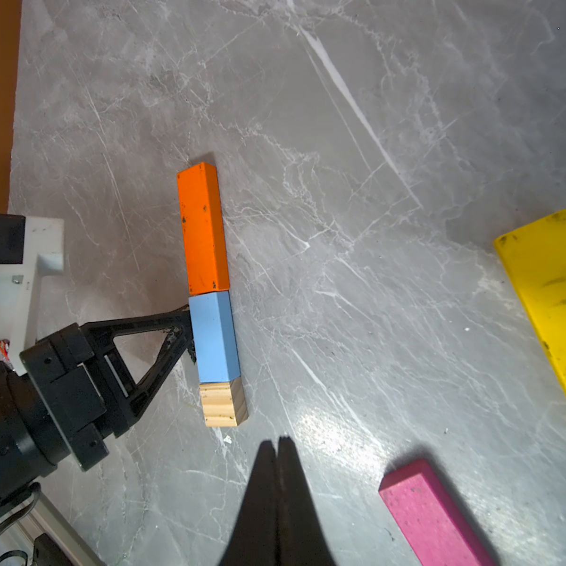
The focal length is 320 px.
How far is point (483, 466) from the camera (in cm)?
16.3
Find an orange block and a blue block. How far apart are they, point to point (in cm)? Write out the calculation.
Orange block: at (204, 229), depth ≈ 23.1 cm
Blue block: at (216, 338), depth ≈ 22.8 cm
Difference in the image plane ≈ 7.4 cm
Depth difference = 23.1 − 22.8 = 0.3 cm
Distance = √(difference in the image plane² + depth difference²) = √(7.4² + 0.3²) = 7.4 cm
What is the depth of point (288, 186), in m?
0.213
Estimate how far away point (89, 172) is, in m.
0.323
